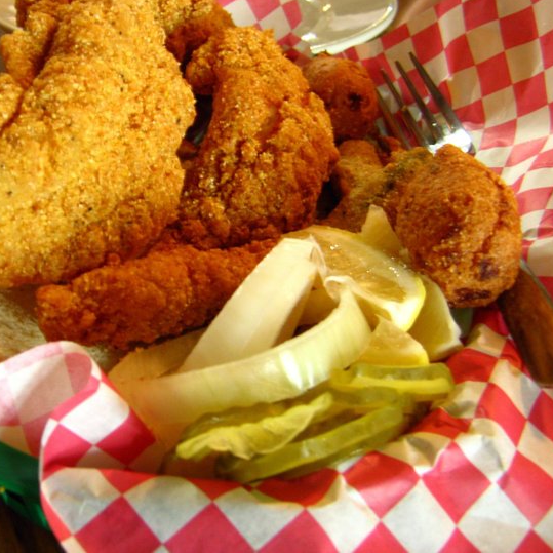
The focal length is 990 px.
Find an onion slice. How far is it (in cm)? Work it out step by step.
Pixel: (252, 373)
Edges: (140, 415), (369, 330)
Apparent size = √((369 − 140)² + (415 − 330)²) = 244 px
Actual size ≈ 7.5 cm
Distance from the camera = focal length × actual size ÷ apparent size = 990 × 7.5 ÷ 244 = 30.4 cm
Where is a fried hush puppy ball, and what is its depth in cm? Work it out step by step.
Pixel: (344, 94)
Edges: (320, 54), (367, 133)
Apparent size = √((367 − 320)² + (133 − 54)²) = 92 px
Actual size ≈ 4.1 cm
Distance from the camera = focal length × actual size ÷ apparent size = 990 × 4.1 ÷ 92 = 44.1 cm
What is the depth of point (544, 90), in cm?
44.1
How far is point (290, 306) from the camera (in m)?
0.32
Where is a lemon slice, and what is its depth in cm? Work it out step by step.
Pixel: (368, 275)
Edges: (307, 228), (418, 313)
Apparent size = √((418 − 307)² + (313 − 228)²) = 140 px
Actual size ≈ 4.8 cm
Distance from the camera = focal length × actual size ÷ apparent size = 990 × 4.8 ÷ 140 = 33.9 cm
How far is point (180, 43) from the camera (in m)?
0.43
